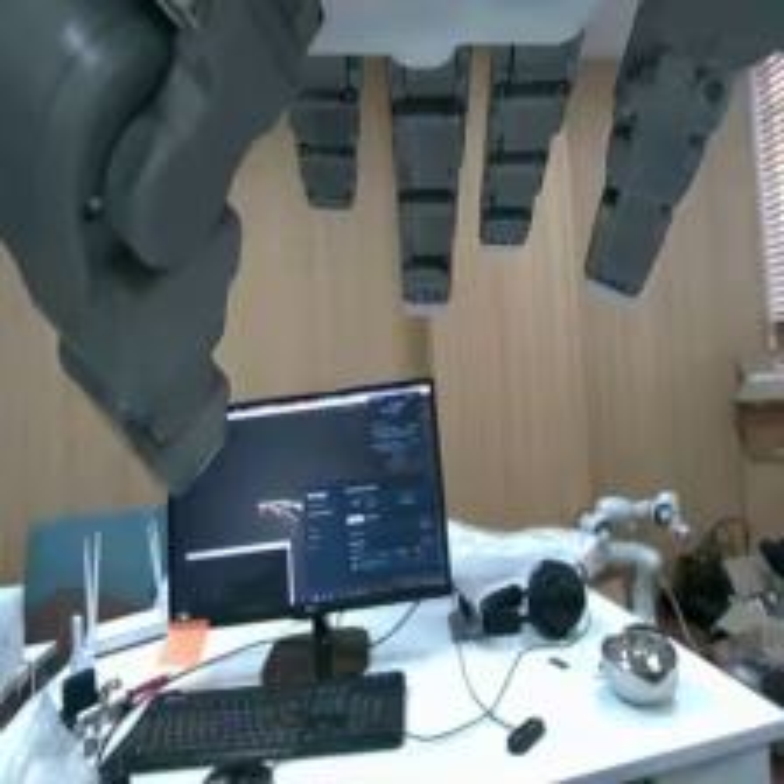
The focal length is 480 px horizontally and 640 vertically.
<question>Suppose the image is mirrored across its vertical midline. Is the metal bowl seen at (642,666) then left or right of centre?</question>
<answer>Left</answer>
<question>Someone mistakenly called the smaller of these two the bigger one. Which did they call bigger, the metal bowl seen at (642,666) or the monitor?</question>
<answer>The metal bowl</answer>
<question>When carrying the metal bowl seen at (642,666) past obstacles, does the arm need less clearance than with the monitor?</question>
<answer>Yes</answer>
